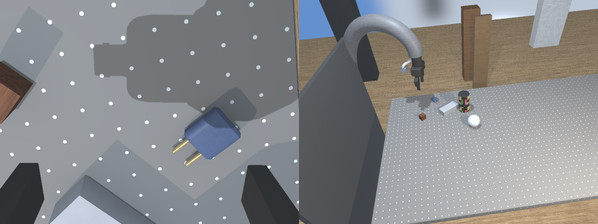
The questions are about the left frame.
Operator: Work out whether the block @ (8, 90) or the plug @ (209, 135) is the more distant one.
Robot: The plug, by depth.
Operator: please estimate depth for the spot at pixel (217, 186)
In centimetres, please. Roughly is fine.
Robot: That's 31 centimetres.
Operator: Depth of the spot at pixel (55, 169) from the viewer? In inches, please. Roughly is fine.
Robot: I'd say 12 inches.
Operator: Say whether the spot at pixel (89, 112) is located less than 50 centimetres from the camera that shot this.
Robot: yes
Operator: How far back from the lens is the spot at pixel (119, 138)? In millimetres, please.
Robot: Close to 284 millimetres.
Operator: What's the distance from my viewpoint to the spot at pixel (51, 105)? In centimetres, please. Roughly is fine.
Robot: Looks like 27 centimetres.
